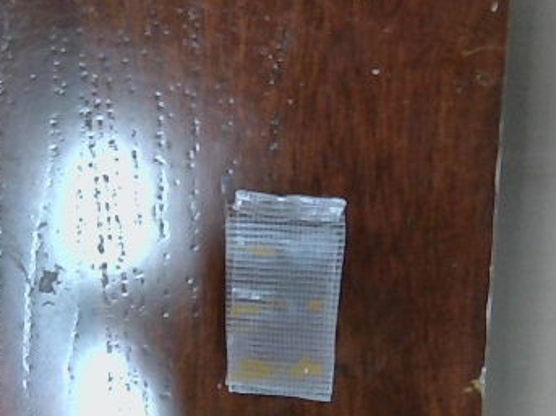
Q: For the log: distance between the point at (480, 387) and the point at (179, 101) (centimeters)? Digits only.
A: 11.2
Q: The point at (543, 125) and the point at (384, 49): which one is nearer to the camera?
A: point at (384, 49)
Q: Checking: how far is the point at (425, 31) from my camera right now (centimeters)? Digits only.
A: 19.0
